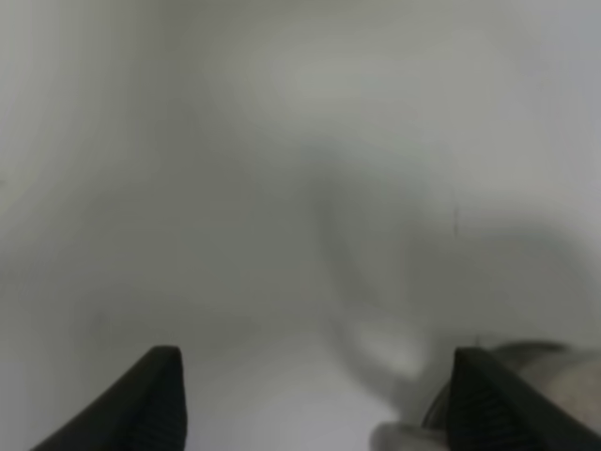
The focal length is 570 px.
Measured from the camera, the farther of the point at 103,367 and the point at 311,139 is the point at 311,139.
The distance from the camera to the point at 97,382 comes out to 17.8 centimeters.
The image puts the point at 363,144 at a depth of 21.2 centimeters.
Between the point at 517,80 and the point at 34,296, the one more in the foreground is the point at 34,296.
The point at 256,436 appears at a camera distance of 18.4 centimeters.
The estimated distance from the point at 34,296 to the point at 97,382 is 3.3 centimeters.
